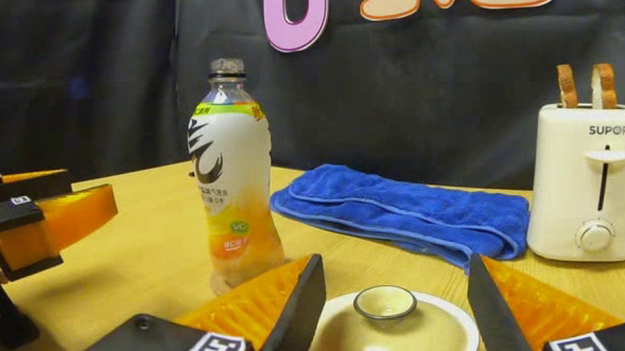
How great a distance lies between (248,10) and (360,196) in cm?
80.6

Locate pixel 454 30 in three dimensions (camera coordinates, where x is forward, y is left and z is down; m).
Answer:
(0.575, -0.275, -0.327)

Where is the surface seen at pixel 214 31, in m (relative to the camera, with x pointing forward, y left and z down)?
(0.975, 0.338, -0.494)

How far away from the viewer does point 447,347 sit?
0.448 ft

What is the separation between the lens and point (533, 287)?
0.337 ft

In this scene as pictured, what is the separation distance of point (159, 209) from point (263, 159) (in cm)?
36.0

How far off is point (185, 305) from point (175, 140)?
0.943 m

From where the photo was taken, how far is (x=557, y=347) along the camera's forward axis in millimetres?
60

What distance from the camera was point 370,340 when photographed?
0.465ft

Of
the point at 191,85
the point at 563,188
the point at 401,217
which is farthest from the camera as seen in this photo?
the point at 191,85

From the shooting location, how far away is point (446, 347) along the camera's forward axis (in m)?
0.136

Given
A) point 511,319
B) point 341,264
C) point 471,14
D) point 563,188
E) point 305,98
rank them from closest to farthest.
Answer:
point 511,319 < point 563,188 < point 341,264 < point 471,14 < point 305,98

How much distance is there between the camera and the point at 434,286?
29.9 cm

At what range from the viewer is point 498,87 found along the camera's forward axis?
0.566 metres

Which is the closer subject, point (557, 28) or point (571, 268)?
point (571, 268)

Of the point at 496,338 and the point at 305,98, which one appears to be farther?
the point at 305,98

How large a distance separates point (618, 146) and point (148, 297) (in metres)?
0.471

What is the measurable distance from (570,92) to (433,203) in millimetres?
240

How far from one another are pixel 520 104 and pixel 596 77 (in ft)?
0.871

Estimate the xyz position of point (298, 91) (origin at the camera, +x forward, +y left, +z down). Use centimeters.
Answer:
(88.6, 4.2, -25.0)

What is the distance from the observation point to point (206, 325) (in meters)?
0.099

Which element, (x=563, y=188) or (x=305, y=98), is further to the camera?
(x=305, y=98)

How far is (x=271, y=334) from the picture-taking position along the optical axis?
9.5 cm
